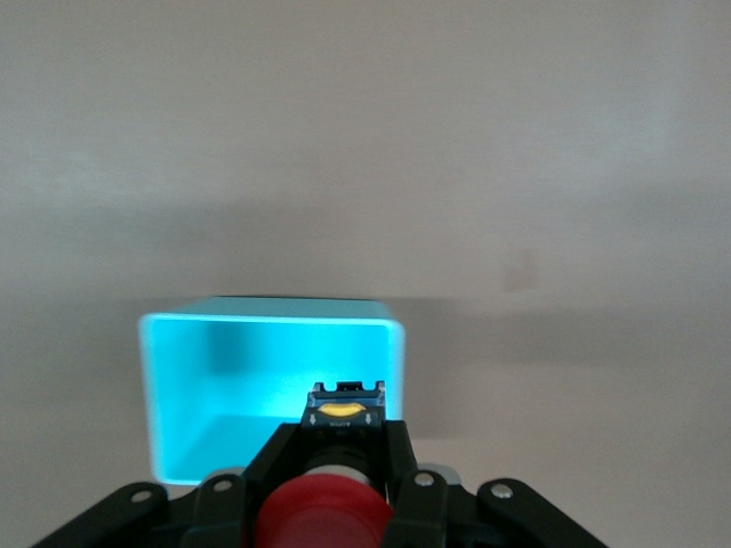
Work out how far the red button at pixel (321,516) is from the camera's viewpoint. Report lengths in metres.
Answer: 0.109
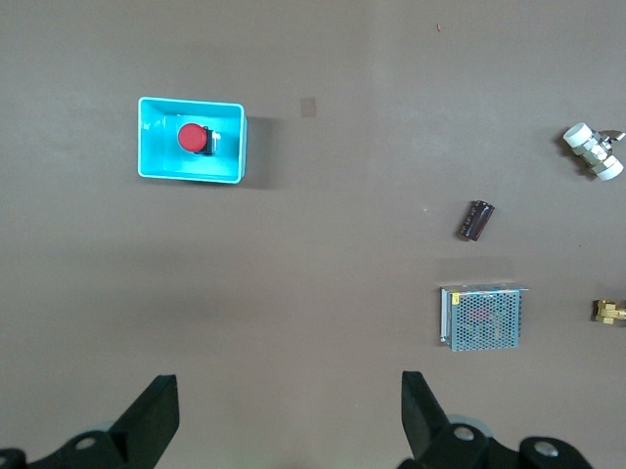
Work out how far the cyan bin at pixel (191,176) is from the camera's viewpoint. Report lengths in metres.
Answer: 0.562
